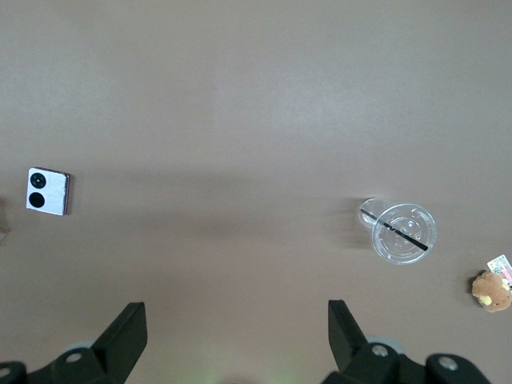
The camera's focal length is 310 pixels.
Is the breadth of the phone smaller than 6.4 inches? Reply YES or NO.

YES.

